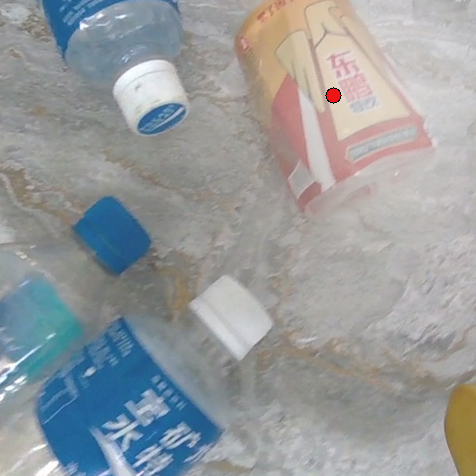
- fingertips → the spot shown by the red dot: 0.136 m.
